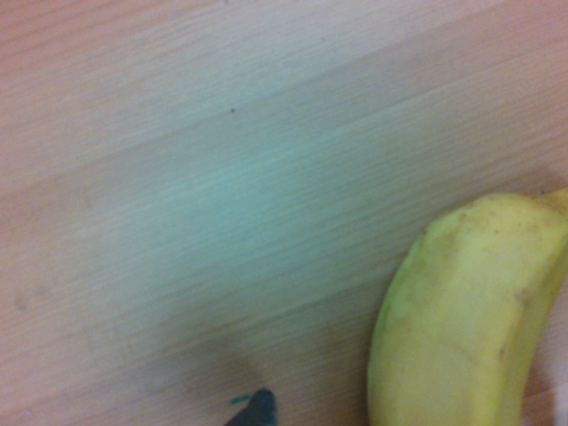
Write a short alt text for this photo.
A yellow banana lies on a light wood-grain surface, with a small dark tip poking in at the bottom edge.
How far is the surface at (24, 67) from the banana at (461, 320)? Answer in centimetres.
Approximately 12 centimeters.
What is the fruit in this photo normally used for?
It is normally peeled and eaten as food.
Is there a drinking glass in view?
No, there is no drinking glass in view.
